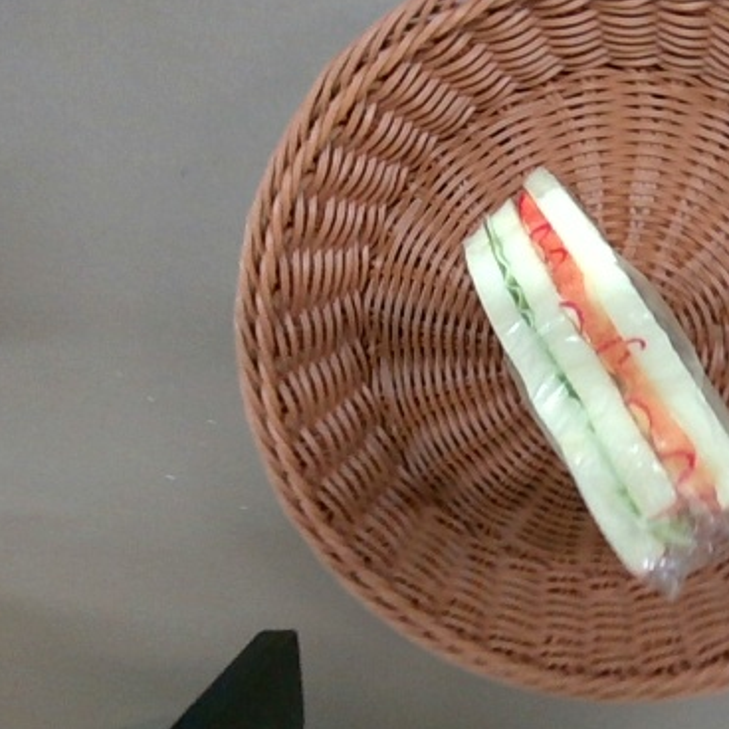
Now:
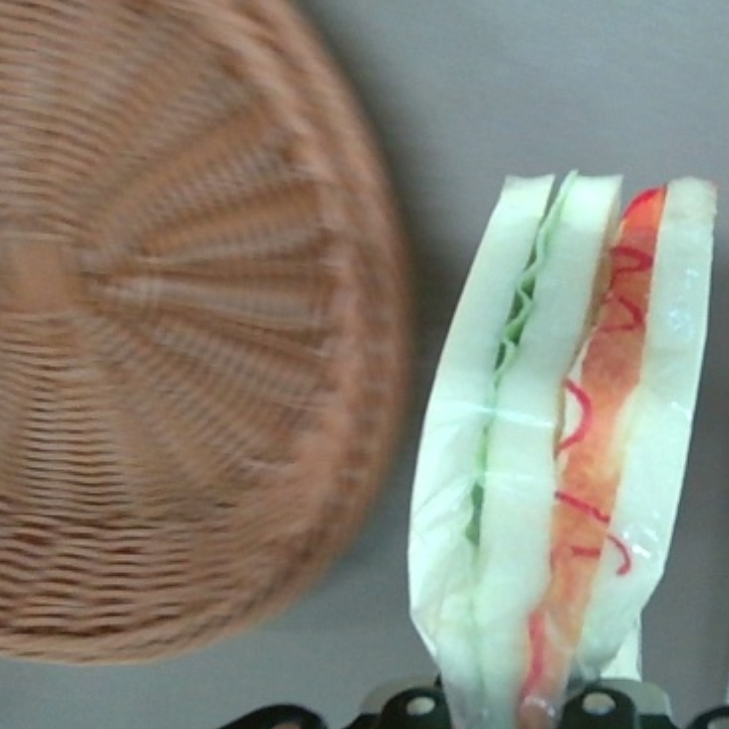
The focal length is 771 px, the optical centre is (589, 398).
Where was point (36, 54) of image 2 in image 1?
[635, 157]
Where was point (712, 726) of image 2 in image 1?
on the gripper
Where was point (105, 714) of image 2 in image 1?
out of view
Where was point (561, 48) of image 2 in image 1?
out of view
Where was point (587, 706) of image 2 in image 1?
on the gripper
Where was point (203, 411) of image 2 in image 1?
out of view
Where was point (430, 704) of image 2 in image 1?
on the gripper
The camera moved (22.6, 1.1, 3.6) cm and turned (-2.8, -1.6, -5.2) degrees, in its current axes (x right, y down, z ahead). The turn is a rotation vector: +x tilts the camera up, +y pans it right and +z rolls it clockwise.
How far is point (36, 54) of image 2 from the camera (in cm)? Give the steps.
Match in image 1: (635, 157)
Lens distortion: small
Corrected for the turn = (635, 157) rotated by (2.8, 1.6, 5.2) degrees = (681, 121)
Shift in x = 681 − 36 = 645 px
Pixels from centre = 681 − 589 = 92 px
Depth = (focal length × move right − pixels from centre × move ahead) ÷ shift = (771 × 22.6 − 92 × 3.6) ÷ 645 = (17424.6 − 331.2) ÷ 645 = 17093.4 ÷ 645 = 26.5 cm
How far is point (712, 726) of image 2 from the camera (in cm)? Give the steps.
Match in image 1: it moves with the camera, so can't triangulate
Depth ≈ 11.0 cm
